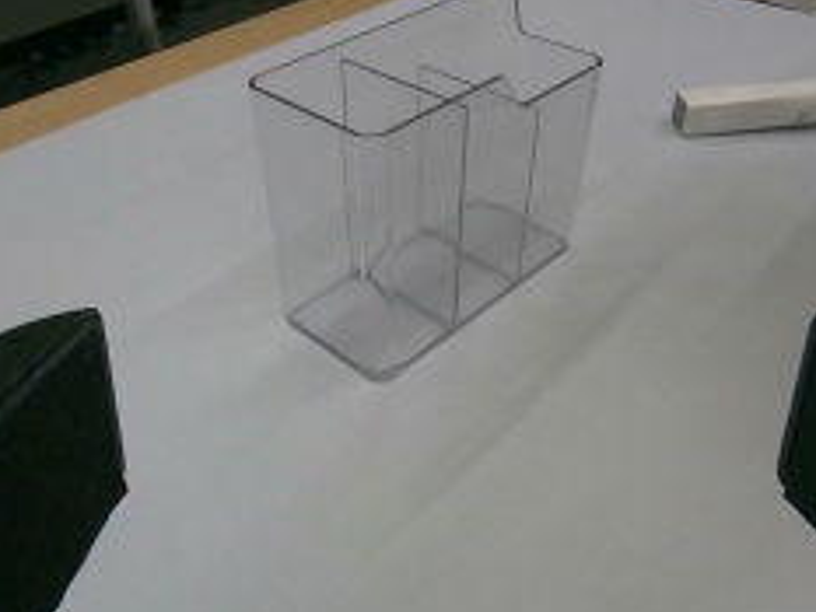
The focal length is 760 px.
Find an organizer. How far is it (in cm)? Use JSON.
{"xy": [425, 124], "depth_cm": 23.3}
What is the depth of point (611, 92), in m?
0.467
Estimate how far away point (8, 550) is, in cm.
7.0
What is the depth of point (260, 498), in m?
0.256
